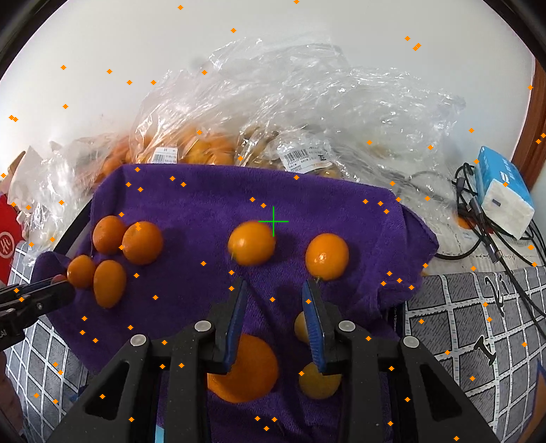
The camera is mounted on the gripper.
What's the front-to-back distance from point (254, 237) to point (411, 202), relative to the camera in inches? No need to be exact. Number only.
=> 2
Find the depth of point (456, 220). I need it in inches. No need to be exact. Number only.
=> 7
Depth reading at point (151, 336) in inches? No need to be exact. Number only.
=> 5
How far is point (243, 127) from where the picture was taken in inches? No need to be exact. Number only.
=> 10
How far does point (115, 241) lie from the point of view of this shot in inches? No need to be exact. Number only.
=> 7
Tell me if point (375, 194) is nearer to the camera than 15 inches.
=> Yes.
